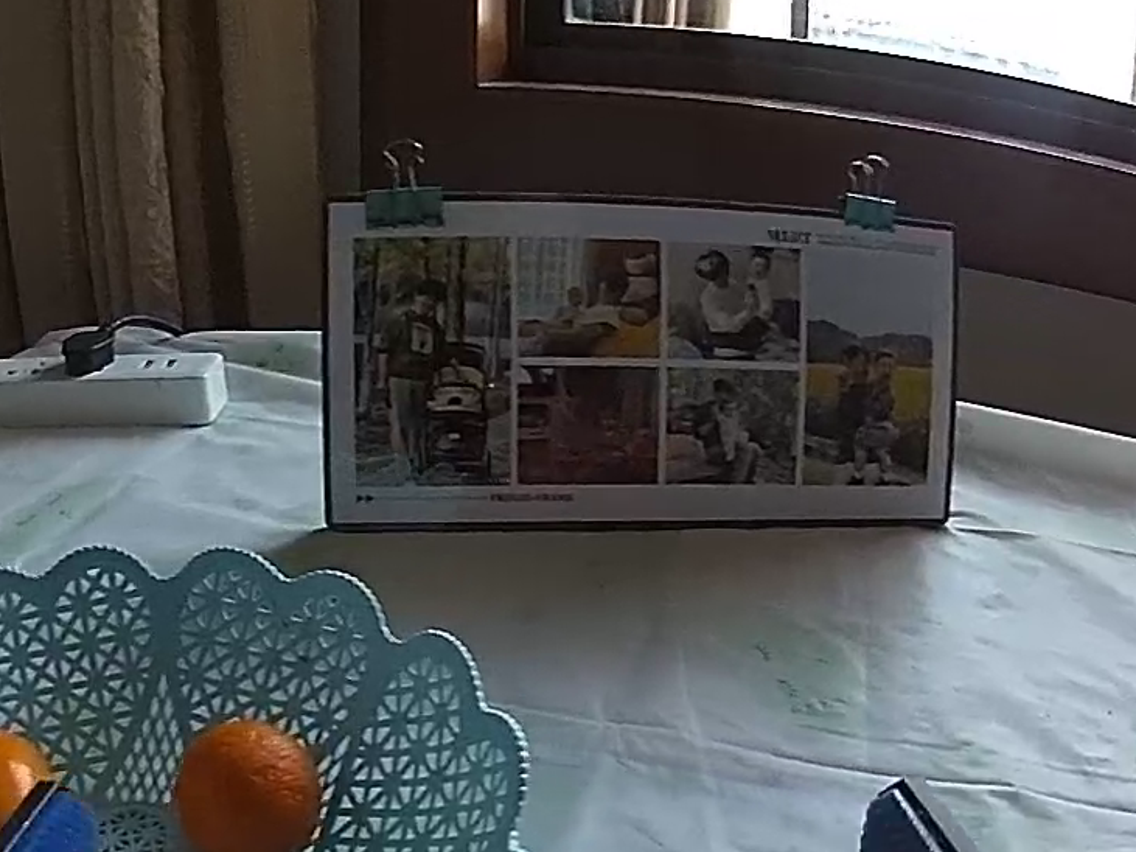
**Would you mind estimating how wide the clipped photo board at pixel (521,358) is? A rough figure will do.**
Side to side, the width of the clipped photo board at pixel (521,358) is about 14cm.

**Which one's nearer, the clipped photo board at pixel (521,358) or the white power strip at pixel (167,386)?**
Of the clipped photo board at pixel (521,358) and the white power strip at pixel (167,386), the camera is closer to the clipped photo board.

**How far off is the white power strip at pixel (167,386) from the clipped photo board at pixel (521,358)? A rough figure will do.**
Measured in 3D, the distance from the clipped photo board at pixel (521,358) to the white power strip at pixel (167,386) is 22cm.

